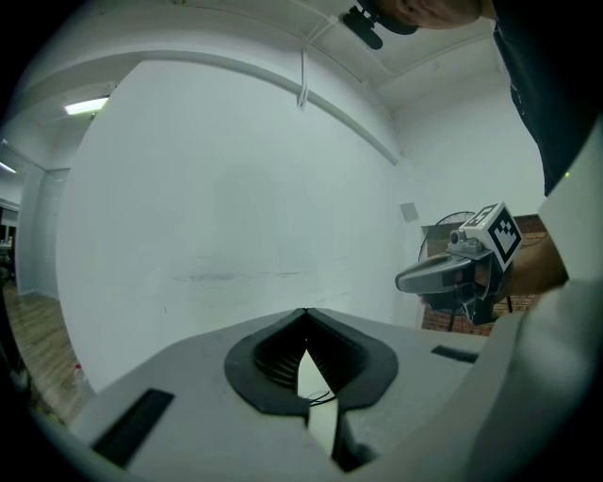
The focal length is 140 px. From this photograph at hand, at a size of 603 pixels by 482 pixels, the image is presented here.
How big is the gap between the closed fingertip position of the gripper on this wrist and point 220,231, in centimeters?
47.6

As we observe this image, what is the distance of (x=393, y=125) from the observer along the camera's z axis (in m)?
1.43

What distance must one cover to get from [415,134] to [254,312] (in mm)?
2366

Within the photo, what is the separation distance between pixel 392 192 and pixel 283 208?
1.20 meters

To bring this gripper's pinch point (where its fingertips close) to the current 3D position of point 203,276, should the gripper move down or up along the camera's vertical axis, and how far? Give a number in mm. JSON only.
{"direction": "down", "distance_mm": 75}

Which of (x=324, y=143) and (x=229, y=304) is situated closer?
(x=229, y=304)

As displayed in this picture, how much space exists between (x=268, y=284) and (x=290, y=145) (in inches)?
26.39

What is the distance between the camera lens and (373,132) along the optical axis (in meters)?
1.04

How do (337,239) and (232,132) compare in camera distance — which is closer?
(232,132)

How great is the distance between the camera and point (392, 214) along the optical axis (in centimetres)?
118.3

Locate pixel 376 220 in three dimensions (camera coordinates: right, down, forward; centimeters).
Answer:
(56.0, -14.2, 101.0)

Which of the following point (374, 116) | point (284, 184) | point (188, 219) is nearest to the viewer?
point (188, 219)

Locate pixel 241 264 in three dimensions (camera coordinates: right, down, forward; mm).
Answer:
(-229, 93, 503)

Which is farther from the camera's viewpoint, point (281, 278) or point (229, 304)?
point (281, 278)

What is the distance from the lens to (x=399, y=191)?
1.33m

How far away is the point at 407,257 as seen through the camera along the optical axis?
4.357 ft

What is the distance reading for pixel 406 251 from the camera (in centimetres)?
134.3

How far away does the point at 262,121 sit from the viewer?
0.56 metres

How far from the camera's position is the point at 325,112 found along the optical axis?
0.80 m

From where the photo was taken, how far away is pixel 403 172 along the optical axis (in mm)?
1307

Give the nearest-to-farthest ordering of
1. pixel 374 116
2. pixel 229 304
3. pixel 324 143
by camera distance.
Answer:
pixel 229 304
pixel 324 143
pixel 374 116

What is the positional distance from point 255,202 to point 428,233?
1.75 meters

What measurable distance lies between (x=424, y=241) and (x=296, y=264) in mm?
1482

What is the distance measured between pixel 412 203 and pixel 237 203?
1550 mm

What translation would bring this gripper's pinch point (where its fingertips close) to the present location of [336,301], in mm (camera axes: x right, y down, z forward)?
(182, 297, 637)

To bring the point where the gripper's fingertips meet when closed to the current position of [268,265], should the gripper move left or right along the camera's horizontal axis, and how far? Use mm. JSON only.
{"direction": "left", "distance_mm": 145}

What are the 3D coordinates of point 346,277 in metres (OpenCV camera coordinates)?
(0.253, 0.222, 0.795)
